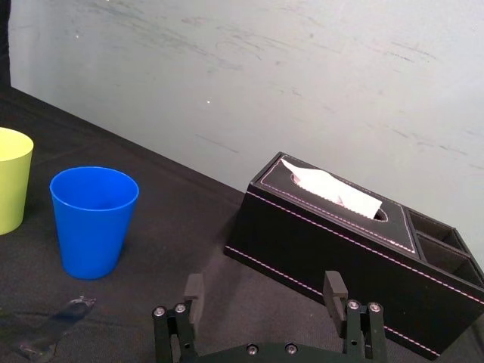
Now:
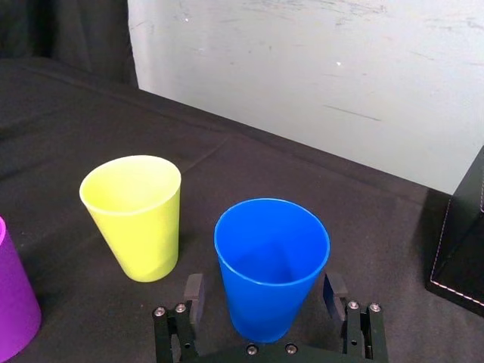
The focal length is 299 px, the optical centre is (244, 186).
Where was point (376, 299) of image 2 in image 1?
[186, 258]
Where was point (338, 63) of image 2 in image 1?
[208, 101]
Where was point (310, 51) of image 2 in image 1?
[186, 88]
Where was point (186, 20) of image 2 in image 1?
[76, 36]
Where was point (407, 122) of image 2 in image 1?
[256, 156]
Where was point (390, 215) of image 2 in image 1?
[215, 209]
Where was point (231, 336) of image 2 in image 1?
[59, 274]
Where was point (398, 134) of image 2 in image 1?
[250, 165]
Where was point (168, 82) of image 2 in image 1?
[49, 90]
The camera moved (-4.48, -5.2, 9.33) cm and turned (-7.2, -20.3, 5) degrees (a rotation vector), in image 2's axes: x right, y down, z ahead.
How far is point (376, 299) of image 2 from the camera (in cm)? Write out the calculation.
In image 1: (186, 258)
Lens distortion: small
Corrected for the turn = (186, 258) rotated by (7.2, 20.3, -5) degrees = (298, 219)
Shift in y = 219 - 299 = -80 px
Pixels from centre = 219 - 186 = 33 px
Depth = (focal length * move down - pixels from centre * move ahead) / shift = (299 * (-5.2) - 33 * 9.33) / (-80) = (-1554.8 - 307.89) / (-80) = -1862.69 / (-80) = 23.3 cm
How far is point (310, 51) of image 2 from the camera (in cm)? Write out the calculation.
In image 1: (186, 88)
Lens distortion: small
Corrected for the turn = (186, 88) rotated by (7.2, 20.3, -5) degrees = (282, 46)
Shift in x = 282 - 310 = -28 px
Pixels from centre = 282 - 244 = 38 px
Depth = (focal length * move right - pixels from centre * move ahead) / shift = (299 * (-4.48) - 38 * 9.33) / (-28) = (-1339.52 - 354.54) / (-28) = -1694.06 / (-28) = 60.5 cm
